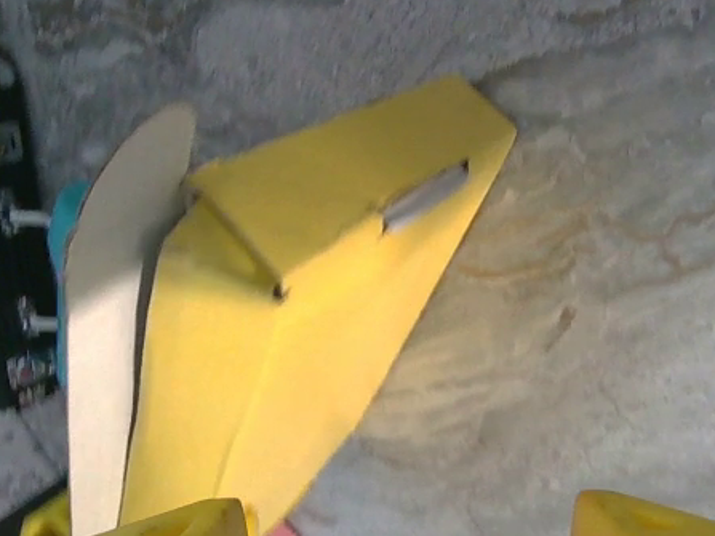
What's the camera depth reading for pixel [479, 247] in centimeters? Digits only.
25.3
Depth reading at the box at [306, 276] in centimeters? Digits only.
13.5
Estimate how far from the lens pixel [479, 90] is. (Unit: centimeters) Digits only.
22.9
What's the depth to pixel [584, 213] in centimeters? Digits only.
21.9
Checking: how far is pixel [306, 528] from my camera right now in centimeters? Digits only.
41.9
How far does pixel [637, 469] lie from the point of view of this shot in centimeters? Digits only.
24.0
